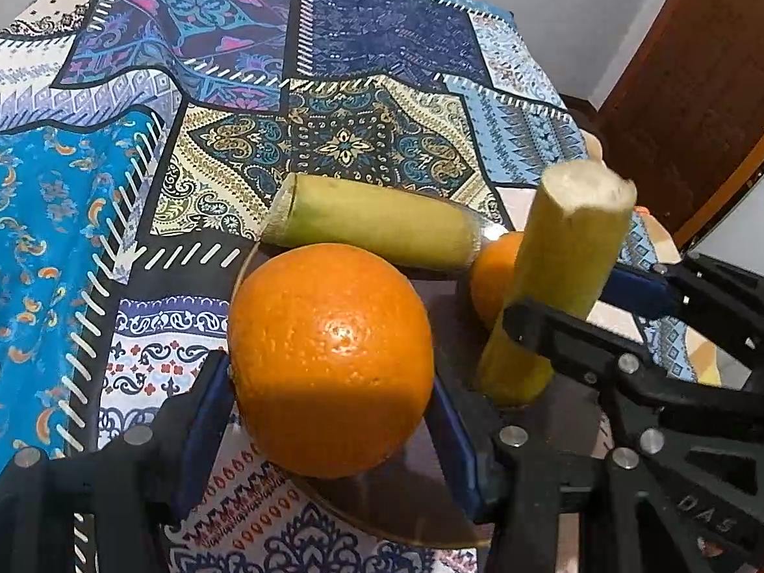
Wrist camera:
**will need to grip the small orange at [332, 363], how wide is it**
about 1.9 in

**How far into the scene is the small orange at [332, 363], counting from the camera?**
about 3.3 in

